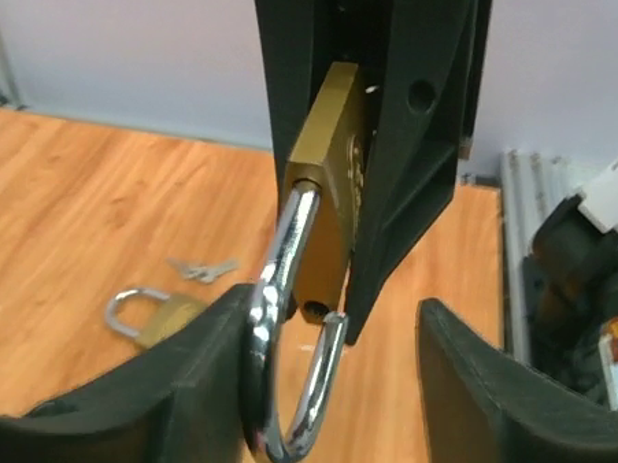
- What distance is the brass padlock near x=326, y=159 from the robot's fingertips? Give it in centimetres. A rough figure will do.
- 4 cm
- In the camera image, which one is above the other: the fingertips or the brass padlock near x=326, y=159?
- the brass padlock near x=326, y=159
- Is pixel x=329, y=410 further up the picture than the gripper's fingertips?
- no
